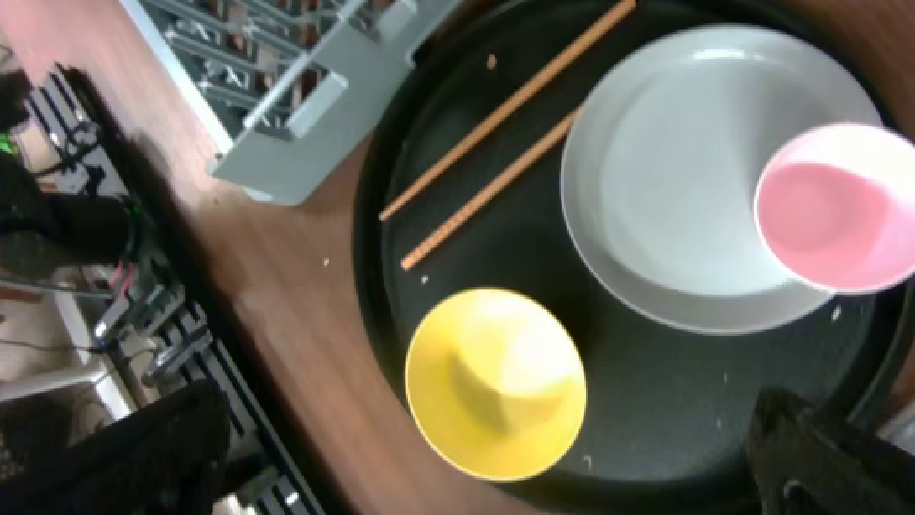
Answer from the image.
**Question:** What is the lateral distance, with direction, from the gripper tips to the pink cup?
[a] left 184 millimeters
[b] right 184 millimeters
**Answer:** b

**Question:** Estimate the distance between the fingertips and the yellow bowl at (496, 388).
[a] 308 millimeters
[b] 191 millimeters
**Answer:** a

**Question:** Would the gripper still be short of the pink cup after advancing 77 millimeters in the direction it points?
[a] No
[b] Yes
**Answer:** b

